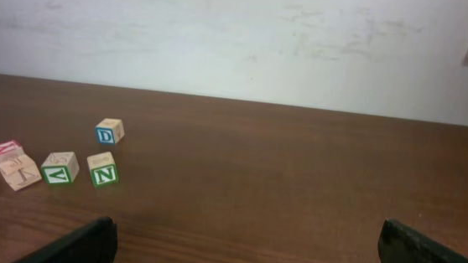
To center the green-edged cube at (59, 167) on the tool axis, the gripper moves 9.5 inches to the left and 4.5 inches down.
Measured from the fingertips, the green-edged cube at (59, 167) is 13.6 inches away.
